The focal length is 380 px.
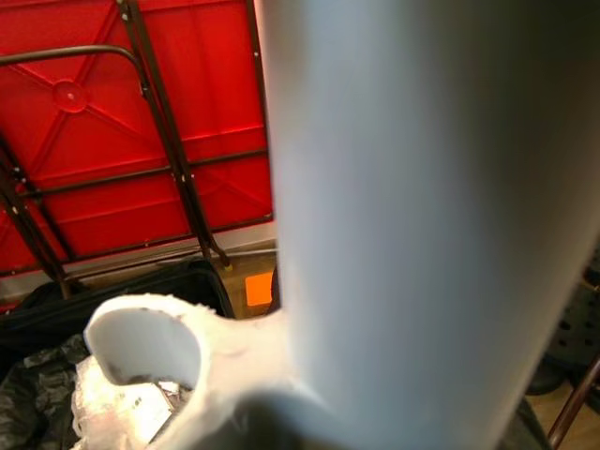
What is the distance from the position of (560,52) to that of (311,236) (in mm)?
62

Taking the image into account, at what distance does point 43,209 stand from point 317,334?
0.991 metres

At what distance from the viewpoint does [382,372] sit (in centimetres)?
6.4

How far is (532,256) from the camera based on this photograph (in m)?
0.063

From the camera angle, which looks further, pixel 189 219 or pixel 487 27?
pixel 189 219

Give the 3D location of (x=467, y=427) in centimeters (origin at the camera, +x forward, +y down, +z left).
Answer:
(6.9, 3.8, -3.1)

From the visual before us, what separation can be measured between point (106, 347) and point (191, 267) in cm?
71.6

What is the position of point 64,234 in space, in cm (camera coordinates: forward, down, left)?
(91.6, 3.3, 56.4)

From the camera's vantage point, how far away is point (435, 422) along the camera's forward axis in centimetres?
6.6

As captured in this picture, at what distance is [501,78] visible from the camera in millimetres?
76

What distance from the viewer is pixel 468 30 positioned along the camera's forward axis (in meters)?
0.074

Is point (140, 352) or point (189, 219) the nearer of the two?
point (140, 352)

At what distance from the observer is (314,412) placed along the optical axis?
0.063 m

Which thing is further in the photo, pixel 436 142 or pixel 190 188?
pixel 190 188

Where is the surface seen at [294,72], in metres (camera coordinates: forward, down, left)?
(0.095, -0.037, 0.001)

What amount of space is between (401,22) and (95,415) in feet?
2.657

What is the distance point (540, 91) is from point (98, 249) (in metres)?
1.043

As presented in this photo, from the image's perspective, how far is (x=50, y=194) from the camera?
33.81 inches

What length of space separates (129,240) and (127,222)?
0.172 feet

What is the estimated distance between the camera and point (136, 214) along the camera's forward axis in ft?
3.046

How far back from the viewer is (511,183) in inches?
2.38
